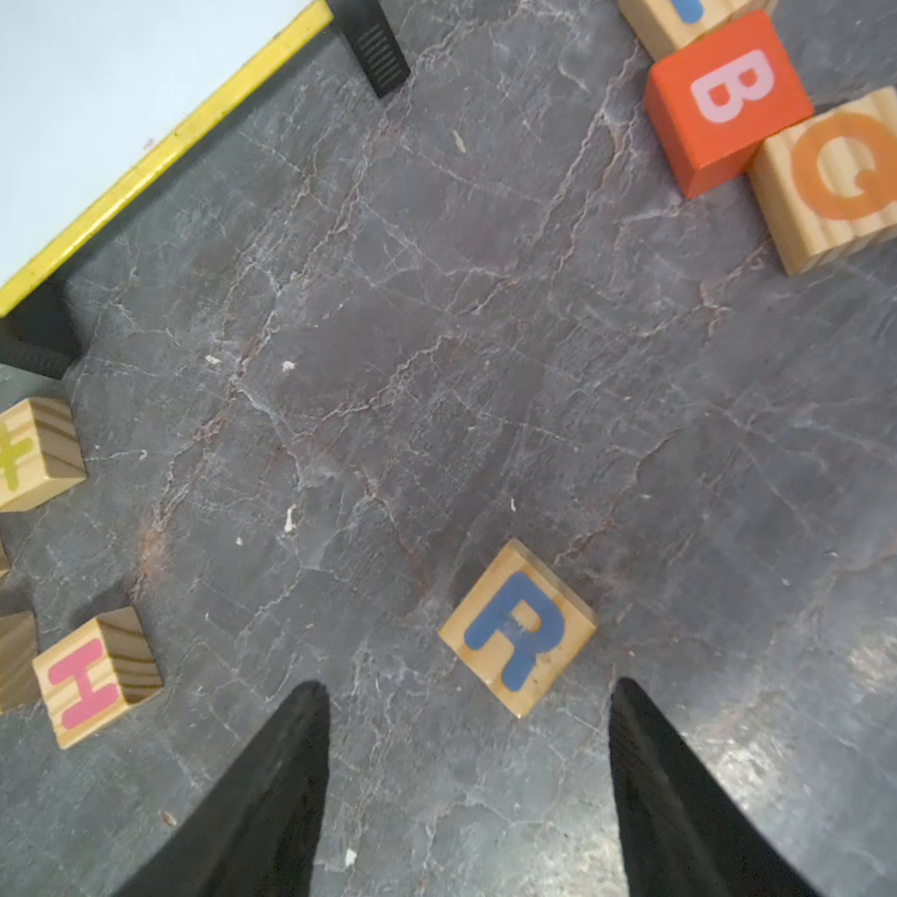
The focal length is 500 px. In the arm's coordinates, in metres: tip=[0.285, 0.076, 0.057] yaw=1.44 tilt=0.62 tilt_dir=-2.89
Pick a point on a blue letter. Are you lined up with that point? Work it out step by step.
Blue letter: pixel (519, 590)
Going straight down, the gripper lands at: (510, 661)
Offset right in the picture ~ 0.003 m
Offset up in the picture ~ 0.018 m
Picture right, in the arm's axes = (cos(yaw), sin(yaw)) = (cos(1.44), sin(1.44)) = (0.130, 0.991)
Picture up, in the arm's axes = (-sin(yaw), cos(yaw)) = (-0.991, 0.130)
Move = offset right * picture right + offset up * picture up = 0.003 * (0.130, 0.991) + 0.018 * (-0.991, 0.130) = (-0.017, 0.005) m
Target = tip + move = (0.285, 0.076) + (-0.017, 0.005) = (0.268, 0.081) m
Distance to move = sqrt((-0.017)**2 + 0.005**2) = 0.018 m
Lined up (within 0.02 m)? 0.018 < 0.02, so yes
